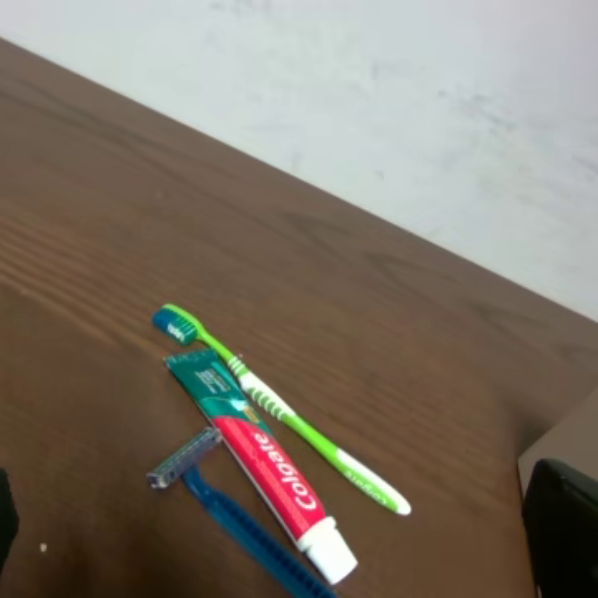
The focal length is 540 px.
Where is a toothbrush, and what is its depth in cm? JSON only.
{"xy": [176, 323], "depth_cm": 33.1}
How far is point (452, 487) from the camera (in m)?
0.33
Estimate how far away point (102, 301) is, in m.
0.34
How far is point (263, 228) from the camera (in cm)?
48.3
